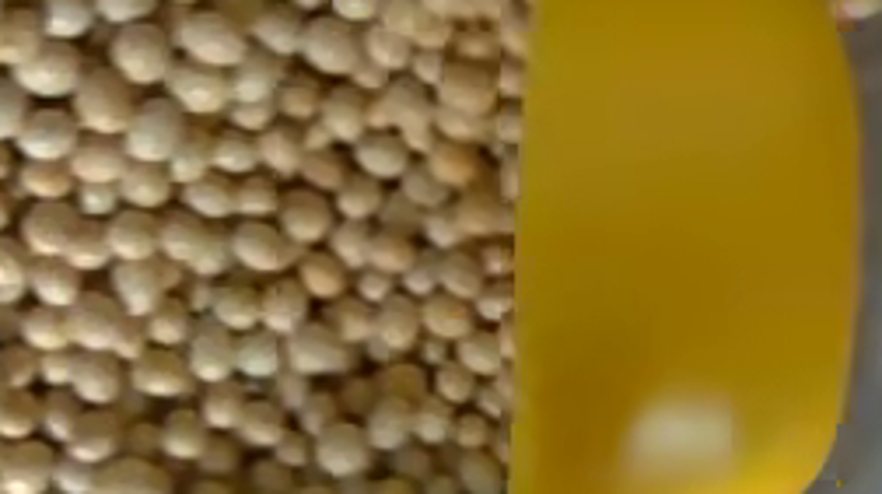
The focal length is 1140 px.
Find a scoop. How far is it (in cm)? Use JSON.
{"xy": [691, 99], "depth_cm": 10.0}
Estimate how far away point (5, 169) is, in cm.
12.3
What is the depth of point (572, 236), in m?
0.098
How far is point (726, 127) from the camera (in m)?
0.100
